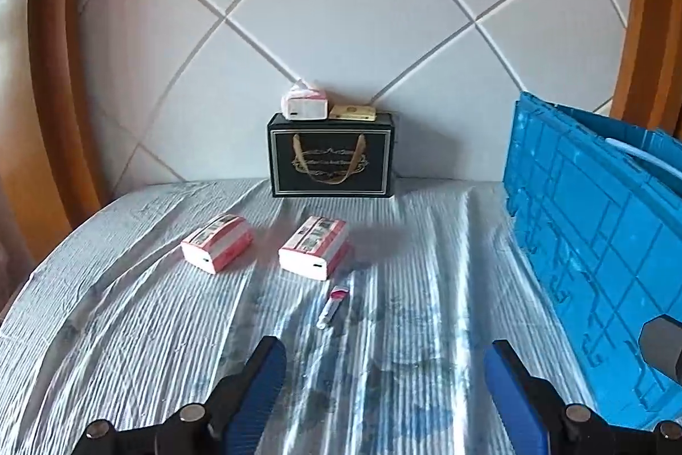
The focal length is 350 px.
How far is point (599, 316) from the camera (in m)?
0.359
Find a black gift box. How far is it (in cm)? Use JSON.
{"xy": [332, 154], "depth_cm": 74.4}
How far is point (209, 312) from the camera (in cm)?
50.1
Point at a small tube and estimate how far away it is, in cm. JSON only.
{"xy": [333, 305], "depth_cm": 53.1}
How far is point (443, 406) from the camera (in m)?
0.405
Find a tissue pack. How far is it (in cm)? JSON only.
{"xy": [305, 101], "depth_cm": 67.3}
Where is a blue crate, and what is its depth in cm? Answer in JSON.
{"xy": [611, 265], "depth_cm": 33.7}
